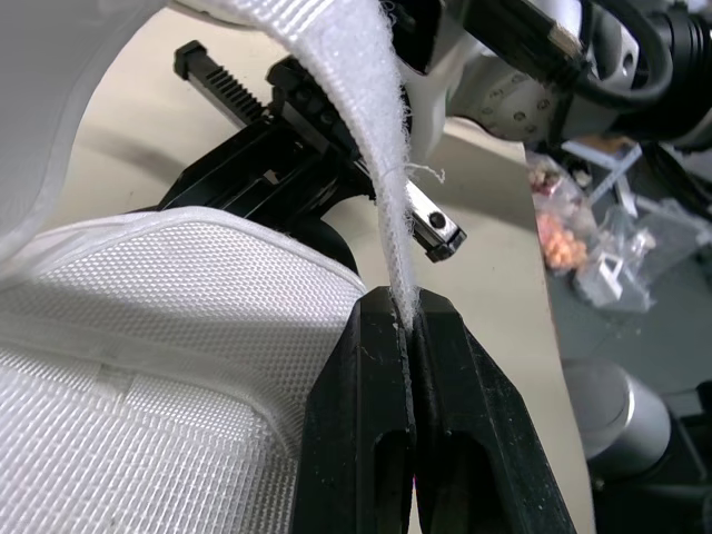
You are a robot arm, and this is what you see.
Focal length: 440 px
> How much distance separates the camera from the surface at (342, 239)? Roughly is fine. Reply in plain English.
Approximately 0.16 metres.
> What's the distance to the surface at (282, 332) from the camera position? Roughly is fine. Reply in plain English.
The camera is 0.11 metres from the surface at (282, 332).
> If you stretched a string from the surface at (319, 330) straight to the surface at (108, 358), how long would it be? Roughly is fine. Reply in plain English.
That's roughly 0.05 metres.
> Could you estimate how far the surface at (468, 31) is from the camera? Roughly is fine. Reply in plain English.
The surface at (468, 31) sits about 0.10 metres away.
